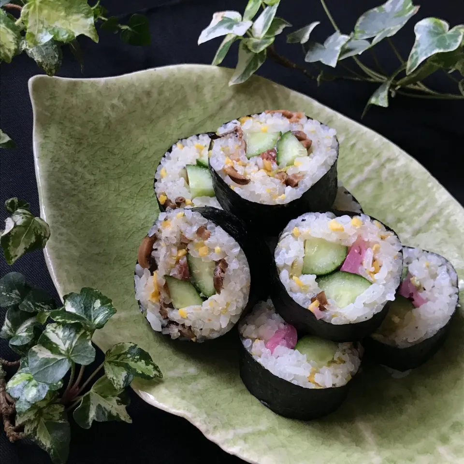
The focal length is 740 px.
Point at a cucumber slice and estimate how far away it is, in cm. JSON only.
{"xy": [343, 287], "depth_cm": 27.7}
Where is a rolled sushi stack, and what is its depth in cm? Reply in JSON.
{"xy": [303, 267], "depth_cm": 28.4}
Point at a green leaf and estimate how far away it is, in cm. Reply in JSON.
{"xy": [60, 352], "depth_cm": 26.5}
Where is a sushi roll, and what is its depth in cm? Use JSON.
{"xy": [197, 273], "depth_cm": 29.2}
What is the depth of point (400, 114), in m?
0.384
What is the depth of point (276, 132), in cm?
31.4
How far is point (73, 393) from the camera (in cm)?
29.8
